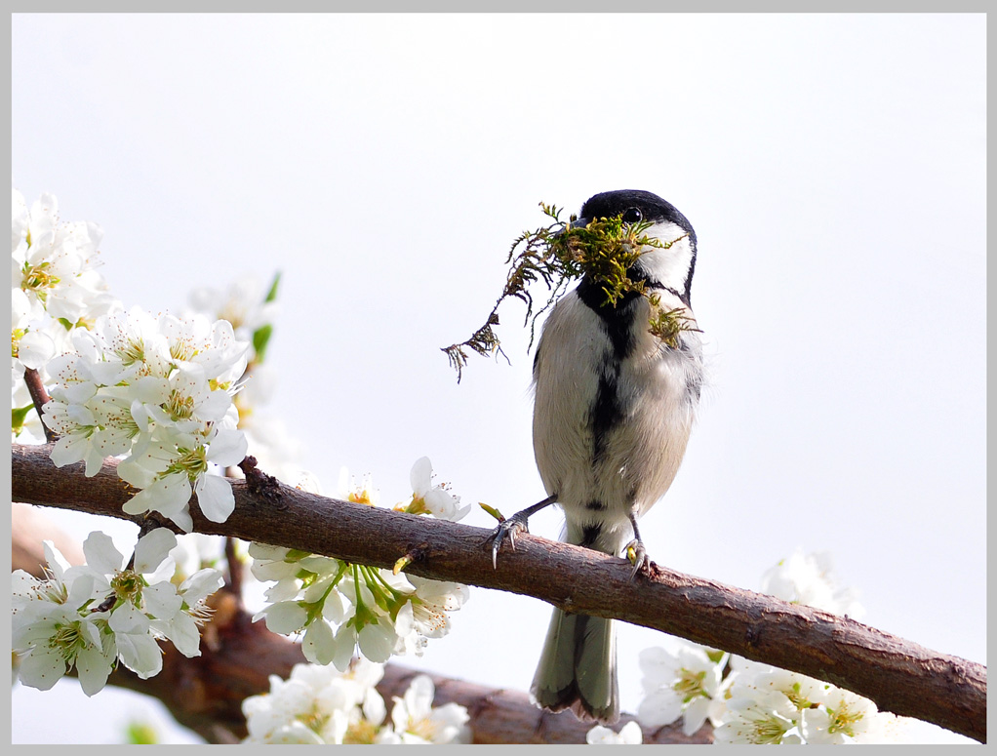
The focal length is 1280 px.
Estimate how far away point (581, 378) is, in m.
0.308
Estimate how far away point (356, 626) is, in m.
0.242
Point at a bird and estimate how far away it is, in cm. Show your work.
Pixel: (611, 429)
Edge pixels: (568, 708), (647, 193)
Size in pixels = sqrt((647 - 568)^2 + (708 - 193)^2) = 521 px
Real size: about 12.7 cm
Depth = focal length * real size / size in pixels = 1280 * 12.7 / 521 = 31.2 cm
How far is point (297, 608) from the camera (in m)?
0.241
